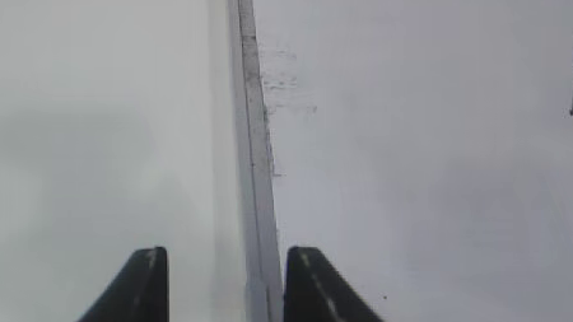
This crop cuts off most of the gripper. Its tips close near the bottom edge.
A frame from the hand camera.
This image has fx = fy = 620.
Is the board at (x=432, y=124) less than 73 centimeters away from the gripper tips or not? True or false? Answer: True
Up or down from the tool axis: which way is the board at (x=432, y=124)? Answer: Down
